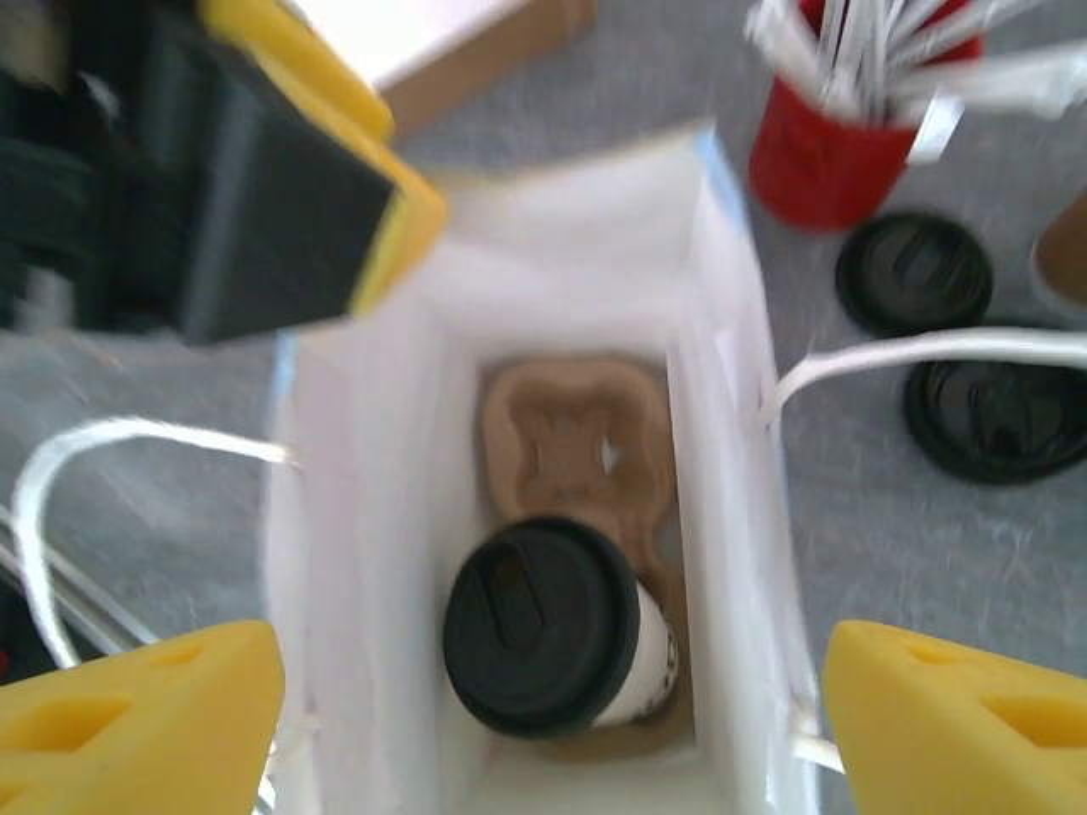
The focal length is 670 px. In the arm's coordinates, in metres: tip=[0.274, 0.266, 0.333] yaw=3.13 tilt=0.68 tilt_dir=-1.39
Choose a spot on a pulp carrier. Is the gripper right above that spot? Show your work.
Pulp carrier: at (569, 445)
Where the gripper would land: (617, 585)
Error right in the picture ~ -0.034 m
Error up in the picture ~ 0.076 m
Picture right, in the arm's axes = (cos(yaw), sin(yaw)) = (cos(3.13), sin(3.13)) = (-1.000, 0.012)
Picture up, in the arm's axes = (-sin(yaw), cos(yaw)) = (-0.012, -1.000)
Move = error right * picture right + error up * picture up = -0.034 * (-1.000, 0.012) + 0.076 * (-0.012, -1.000) = (0.033, -0.076) m
Target = tip + move = (0.274, 0.266) + (0.033, -0.076) = (0.307, 0.190) m
Length of the move = sqrt(0.033**2 + (-0.076)**2) = 0.083 m
Lined up (within 0.02 m)? 0.083 >= 0.02, so no
